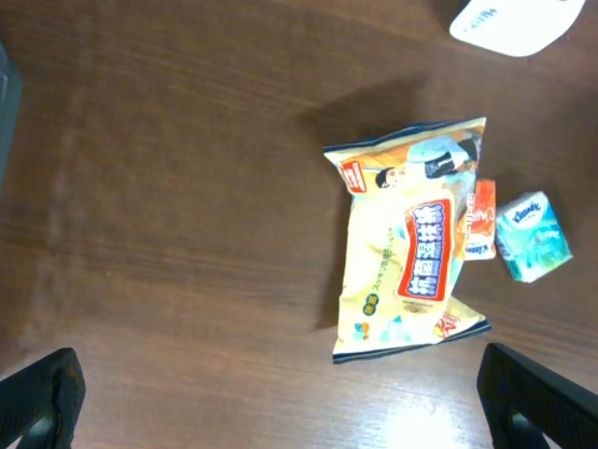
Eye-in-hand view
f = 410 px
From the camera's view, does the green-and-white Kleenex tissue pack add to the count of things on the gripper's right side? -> yes
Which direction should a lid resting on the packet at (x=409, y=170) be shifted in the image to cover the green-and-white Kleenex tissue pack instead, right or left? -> right
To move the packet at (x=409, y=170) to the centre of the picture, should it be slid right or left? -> left
